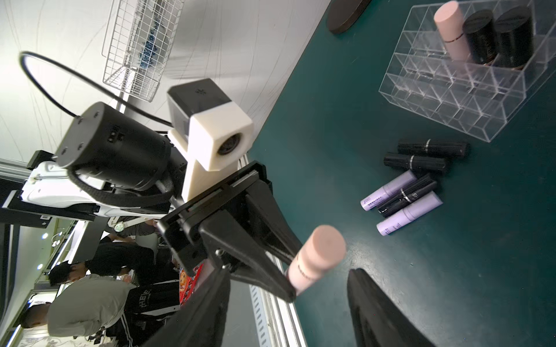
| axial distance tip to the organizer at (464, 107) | 19 centimetres |
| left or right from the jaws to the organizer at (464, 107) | right |
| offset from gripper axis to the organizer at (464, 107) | 23 centimetres to the right, 4 centimetres up |
